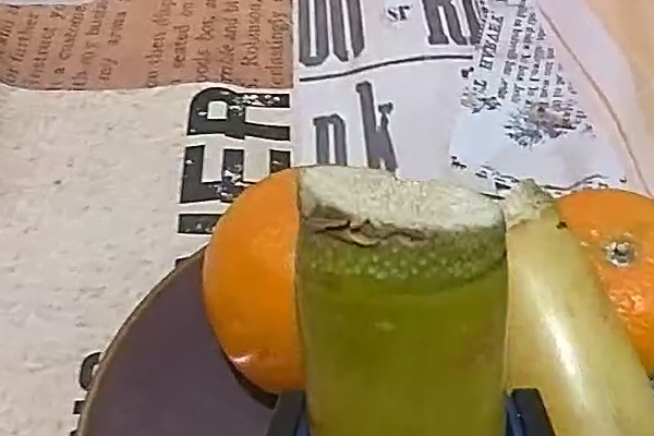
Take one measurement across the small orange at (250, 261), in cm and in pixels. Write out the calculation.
True span ~ 5.1 cm
Edges: (248, 187), (255, 385)
Span in the image = sqrt((255 - 248)**2 + (385 - 187)**2) = 198 px
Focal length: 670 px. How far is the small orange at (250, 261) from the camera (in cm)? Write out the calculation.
Depth = focal length * true span / span in the image = 670 * 5.1 / 198 = 17.3 cm
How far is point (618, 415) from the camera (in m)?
0.135
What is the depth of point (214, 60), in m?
0.270
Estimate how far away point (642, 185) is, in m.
0.244
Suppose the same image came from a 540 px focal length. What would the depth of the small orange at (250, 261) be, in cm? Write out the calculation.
Depth = focal length * true span / span in the image = 540 * 5.1 / 198 = 13.9 cm
